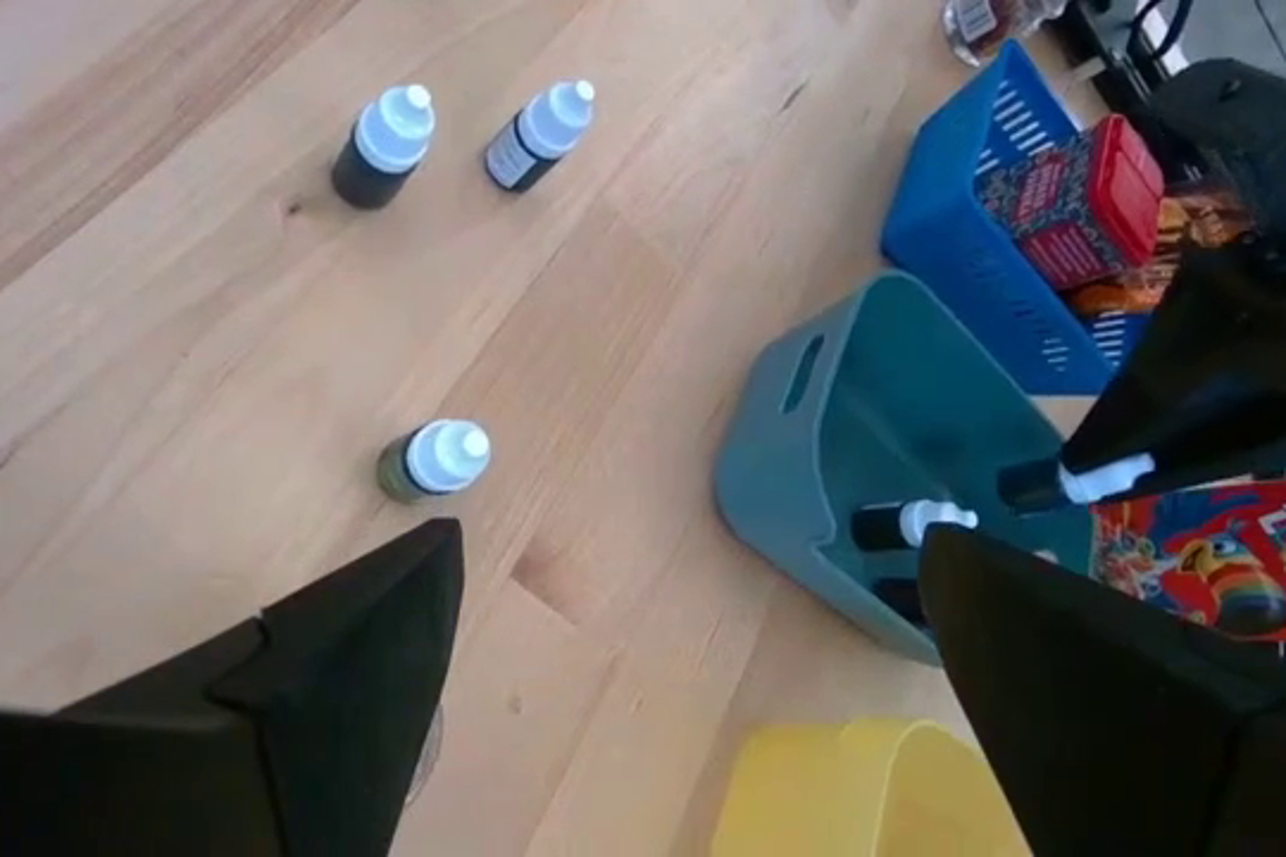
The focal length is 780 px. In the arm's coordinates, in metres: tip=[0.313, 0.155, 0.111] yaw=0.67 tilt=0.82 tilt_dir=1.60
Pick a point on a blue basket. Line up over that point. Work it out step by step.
Blue basket: at (1020, 117)
Where the gripper would land: (411, 591)
Gap right in the picture ≈ 0.274 m
Gap up in the picture ≈ 0.238 m
Picture right, in the arm's axes = (cos(yaw), sin(yaw)) = (cos(0.67), sin(0.67)) = (0.784, 0.621)
Picture up, in the arm's axes = (-sin(yaw), cos(yaw)) = (-0.621, 0.784)
Move = gap right · picture right + gap up · picture up = 0.274 · (0.784, 0.621) + 0.238 · (-0.621, 0.784) = (0.067, 0.357) m
New position = tip + move = (0.313, 0.155) + (0.067, 0.357) = (0.380, 0.512) m
Length of the move = √(0.067² + 0.357²) = 0.363 m
Lined up before moving (within 0.02 m)? 0.363 ≥ 0.02, so no
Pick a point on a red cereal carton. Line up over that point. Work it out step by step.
Red cereal carton: at (1258, 558)
Where the gripper would land: (411, 591)
Gap right in the picture ≈ 0.375 m
Gap up in the picture ≈ 0.024 m
Picture right, in the arm's axes = (cos(yaw), sin(yaw)) = (cos(0.67), sin(0.67)) = (0.784, 0.621)
Picture up, in the arm's axes = (-sin(yaw), cos(yaw)) = (-0.621, 0.784)
Move = gap right · picture right + gap up · picture up = 0.375 · (0.784, 0.621) + 0.024 · (-0.621, 0.784) = (0.279, 0.252) m
New position = tip + move = (0.313, 0.155) + (0.279, 0.252) = (0.592, 0.407) m
Length of the move = √(0.279² + 0.252²) = 0.376 m
Lined up before moving (within 0.02 m)? 0.376 ≥ 0.02, so no
